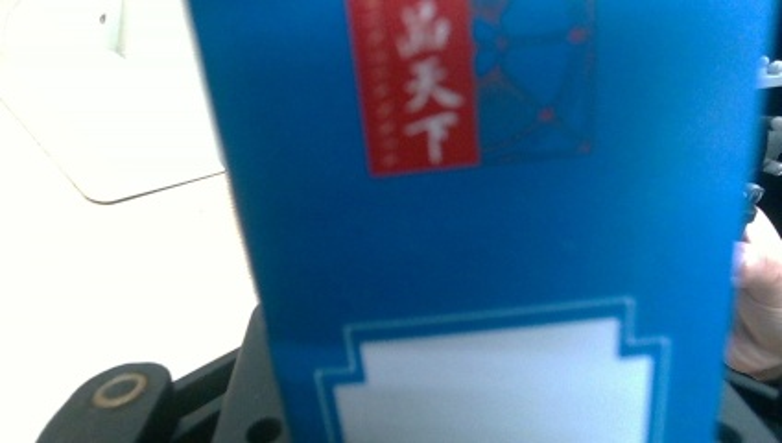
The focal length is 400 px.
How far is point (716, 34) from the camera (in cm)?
3.6
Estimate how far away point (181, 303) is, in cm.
20.5
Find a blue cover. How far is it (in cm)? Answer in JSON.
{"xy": [517, 213], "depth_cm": 4.2}
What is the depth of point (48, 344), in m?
0.17
